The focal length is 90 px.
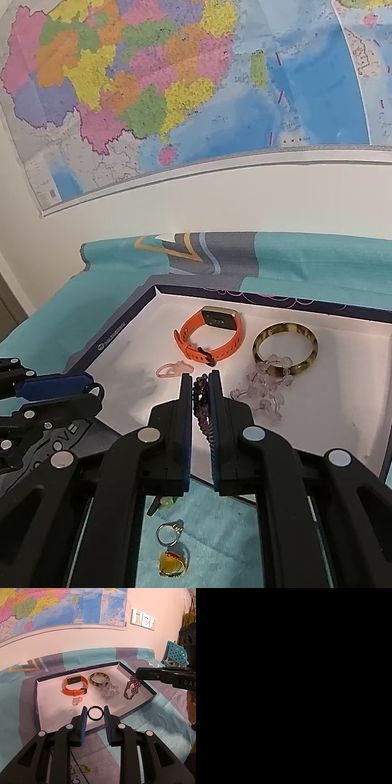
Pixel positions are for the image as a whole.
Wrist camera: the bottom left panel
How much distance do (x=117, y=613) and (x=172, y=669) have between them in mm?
347

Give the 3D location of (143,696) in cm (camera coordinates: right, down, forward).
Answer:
(13.7, 3.1, 25.7)

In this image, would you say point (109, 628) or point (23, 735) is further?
point (109, 628)

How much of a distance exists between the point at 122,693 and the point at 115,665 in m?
0.13

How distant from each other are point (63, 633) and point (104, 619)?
0.18 metres

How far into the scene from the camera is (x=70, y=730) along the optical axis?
71 mm

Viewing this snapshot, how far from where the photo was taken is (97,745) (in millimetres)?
148

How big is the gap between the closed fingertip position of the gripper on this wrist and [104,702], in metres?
0.10

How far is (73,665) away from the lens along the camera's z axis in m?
0.36

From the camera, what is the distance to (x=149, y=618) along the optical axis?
38.8 cm

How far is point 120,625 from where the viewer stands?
0.36m

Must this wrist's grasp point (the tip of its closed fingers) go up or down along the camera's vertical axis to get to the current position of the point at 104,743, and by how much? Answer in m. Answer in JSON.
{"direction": "down", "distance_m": 0.077}

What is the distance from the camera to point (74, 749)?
0.449 ft

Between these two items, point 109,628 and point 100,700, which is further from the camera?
point 109,628

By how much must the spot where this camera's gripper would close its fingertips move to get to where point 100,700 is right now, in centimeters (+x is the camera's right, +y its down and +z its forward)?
(1.1, 0.2, 10.0)

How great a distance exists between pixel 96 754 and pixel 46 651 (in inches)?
14.15

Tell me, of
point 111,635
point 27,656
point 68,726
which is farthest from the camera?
point 111,635

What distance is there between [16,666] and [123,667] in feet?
1.34

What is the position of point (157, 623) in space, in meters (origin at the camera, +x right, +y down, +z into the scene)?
(0.426, -0.438, 0.442)

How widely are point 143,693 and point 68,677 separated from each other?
22.8 cm

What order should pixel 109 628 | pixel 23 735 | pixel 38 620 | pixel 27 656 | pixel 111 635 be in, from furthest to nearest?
pixel 111 635
pixel 109 628
pixel 27 656
pixel 38 620
pixel 23 735

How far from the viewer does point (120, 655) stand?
454 millimetres

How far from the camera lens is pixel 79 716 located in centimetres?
9.6

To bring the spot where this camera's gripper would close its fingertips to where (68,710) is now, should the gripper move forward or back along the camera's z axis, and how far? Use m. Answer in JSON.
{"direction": "forward", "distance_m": 0.067}

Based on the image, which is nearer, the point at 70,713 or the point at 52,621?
the point at 70,713

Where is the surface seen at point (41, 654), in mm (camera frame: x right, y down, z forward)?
(-215, -120, 292)

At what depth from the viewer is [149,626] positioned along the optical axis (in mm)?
432
